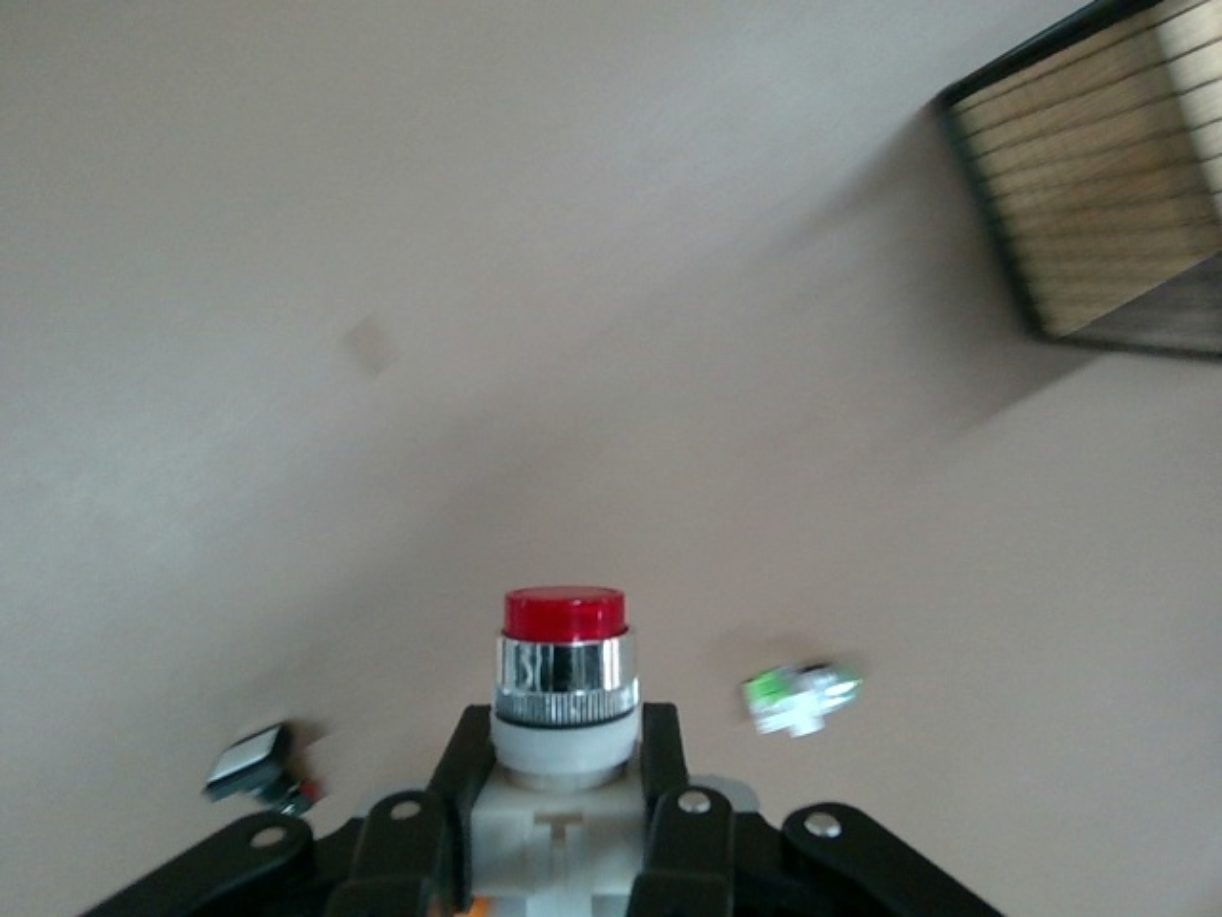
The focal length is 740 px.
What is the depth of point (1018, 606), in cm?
49.3
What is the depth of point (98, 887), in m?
0.508
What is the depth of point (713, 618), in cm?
48.3
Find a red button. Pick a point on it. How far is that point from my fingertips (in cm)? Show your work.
Where the fingertips would meet: at (570, 746), depth: about 16.4 cm
Red button: at (541, 612), depth: about 13.5 cm
Ahead = object depth - fingertip depth = 13.5 - 16.4 = -2.9 cm
Right of the fingertips: about -0.3 cm
Down from the fingertips: about -3.6 cm
Total distance = sqrt(ahead^2 + right^2 + down^2) = sqrt((-2.9)^2 + (-0.3)^2 + (-3.6)^2) = 4.6 cm
